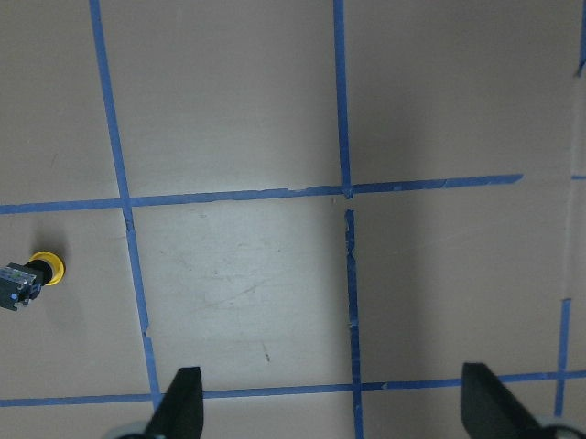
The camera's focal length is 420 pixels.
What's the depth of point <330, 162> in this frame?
45.0cm
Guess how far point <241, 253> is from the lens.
47.3cm
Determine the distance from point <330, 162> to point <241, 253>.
14.0cm
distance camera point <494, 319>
48.8cm
